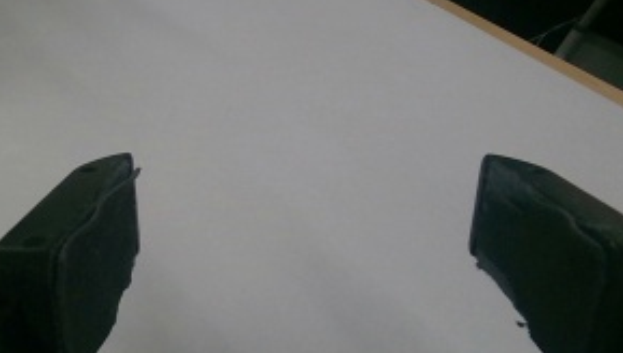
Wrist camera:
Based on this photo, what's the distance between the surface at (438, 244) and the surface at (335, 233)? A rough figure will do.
Somewhere around 5 cm.

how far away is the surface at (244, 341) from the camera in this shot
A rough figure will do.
15 cm from the camera.

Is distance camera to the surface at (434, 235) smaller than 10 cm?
no

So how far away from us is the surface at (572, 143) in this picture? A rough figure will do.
Looks like 31 cm.

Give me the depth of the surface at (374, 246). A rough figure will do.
It's about 20 cm away.

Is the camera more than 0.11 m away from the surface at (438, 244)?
yes

